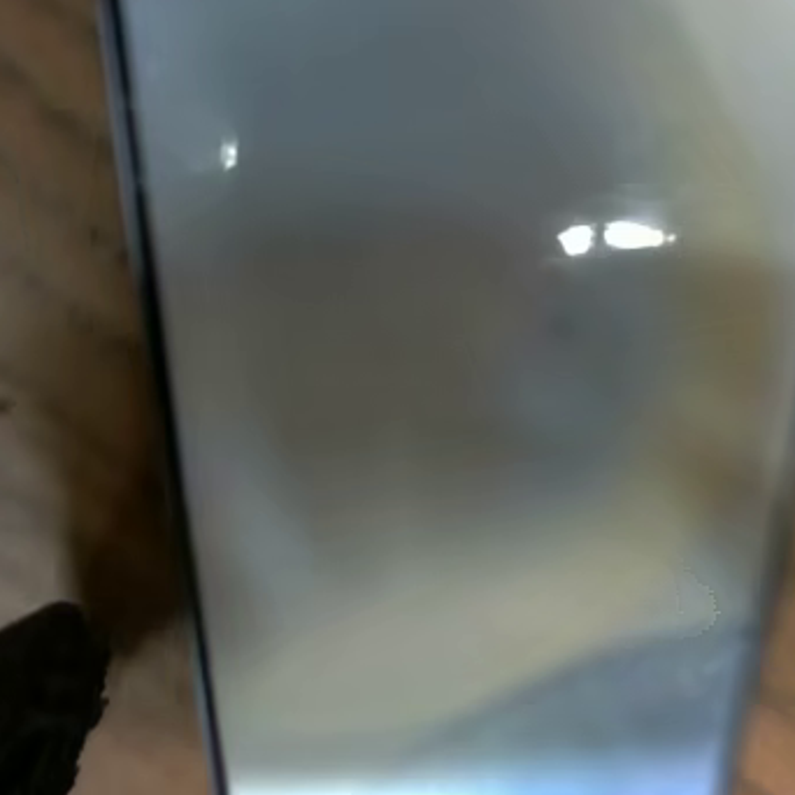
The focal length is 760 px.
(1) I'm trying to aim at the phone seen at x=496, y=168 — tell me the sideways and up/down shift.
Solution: 0.5 centimetres right, then 5.6 centimetres up
